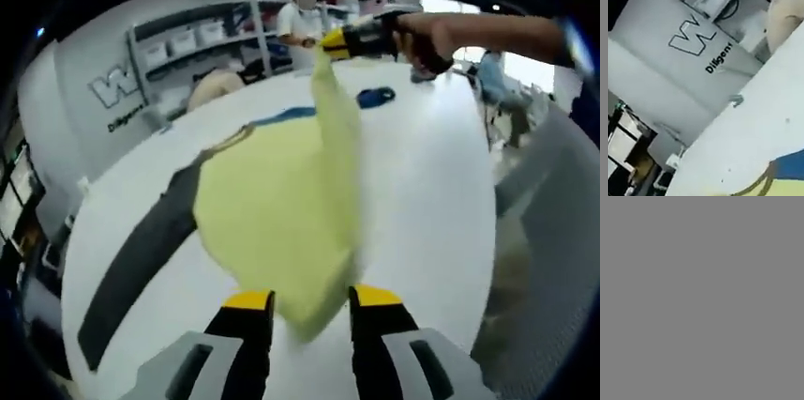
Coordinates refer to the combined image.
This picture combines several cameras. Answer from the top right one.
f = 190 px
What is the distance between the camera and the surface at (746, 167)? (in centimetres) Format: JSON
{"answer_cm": 43.9}
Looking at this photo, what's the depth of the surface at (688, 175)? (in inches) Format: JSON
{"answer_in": 31.2}
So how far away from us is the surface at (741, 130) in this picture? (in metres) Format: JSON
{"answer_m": 0.638}
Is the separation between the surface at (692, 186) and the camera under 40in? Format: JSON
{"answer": true}
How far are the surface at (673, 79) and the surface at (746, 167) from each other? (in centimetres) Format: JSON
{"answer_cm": 232.7}
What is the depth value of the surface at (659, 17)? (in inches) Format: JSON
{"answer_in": 99.5}
